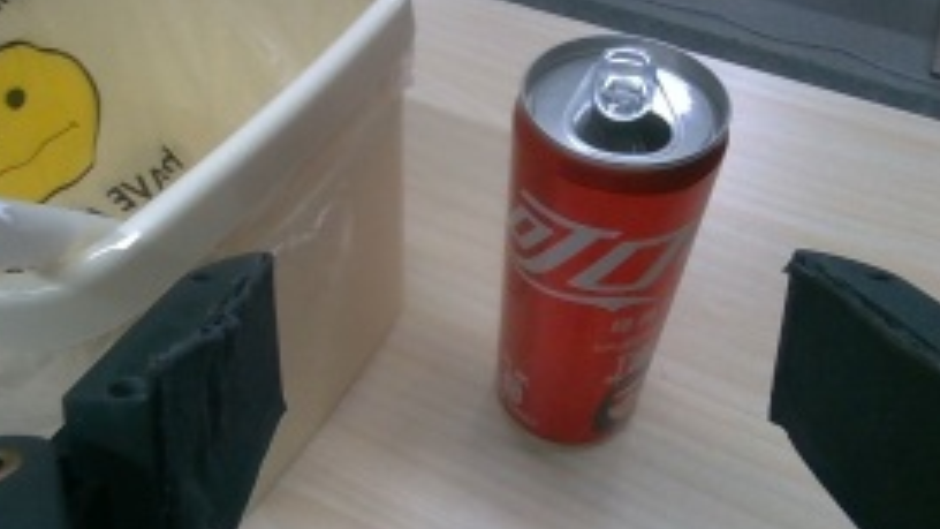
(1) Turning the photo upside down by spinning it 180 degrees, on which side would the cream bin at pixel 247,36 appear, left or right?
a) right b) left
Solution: a
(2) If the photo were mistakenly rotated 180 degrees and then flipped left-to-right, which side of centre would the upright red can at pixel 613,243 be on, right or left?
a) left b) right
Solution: b
